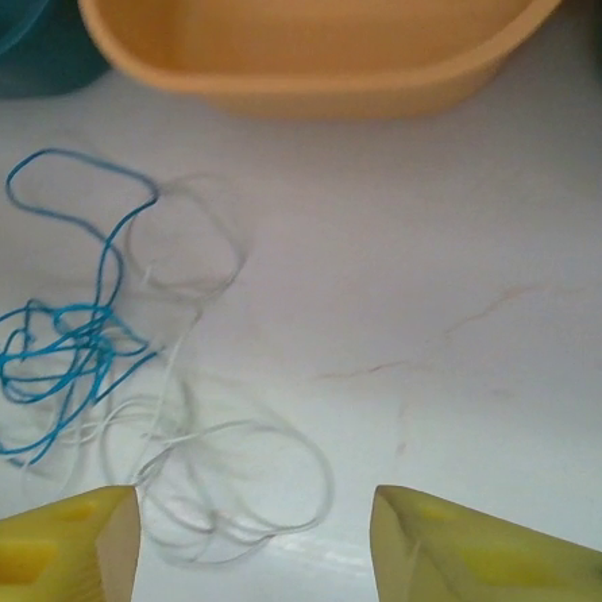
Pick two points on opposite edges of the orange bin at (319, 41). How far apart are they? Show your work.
Real size ≈ 12.6 cm
Opposite edges: (110, 59), (504, 59)
Size in pixels = 504 - 110 = 394 px
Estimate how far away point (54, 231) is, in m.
0.270
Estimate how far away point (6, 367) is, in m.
0.283
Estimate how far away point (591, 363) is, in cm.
19.8
